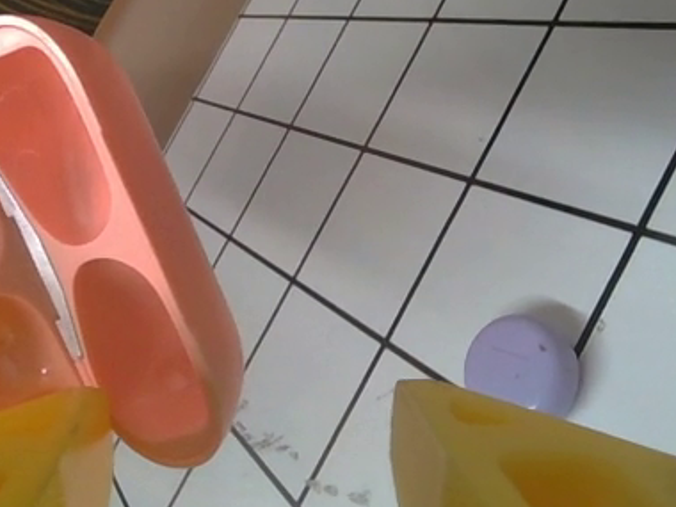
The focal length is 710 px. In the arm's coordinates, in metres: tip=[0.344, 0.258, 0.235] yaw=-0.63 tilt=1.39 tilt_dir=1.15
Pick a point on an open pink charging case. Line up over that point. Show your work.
Open pink charging case: pixel (24, 242)
Going straight down, the gripper lands at: (251, 419)
Error right in the picture ≈ -0.009 m
Error up in the picture ≈ 0.018 m
Picture right, in the arm's axes = (cos(yaw), sin(yaw)) = (cos(-0.63), sin(-0.63)) = (0.808, -0.589)
Picture up, in the arm's axes = (-sin(yaw), cos(yaw)) = (0.589, 0.808)
Move = error right · picture right + error up · picture up = -0.009 · (0.808, -0.589) + 0.018 · (0.589, 0.808) = (0.003, 0.020) m
Target = tip + move = (0.344, 0.258) + (0.003, 0.020) = (0.347, 0.278) m
Length of the move = √(0.003² + 0.020²) = 0.02022 m
Lined up to begin with (within 0.02 m)? 0.02022 ≥ 0.02, so no
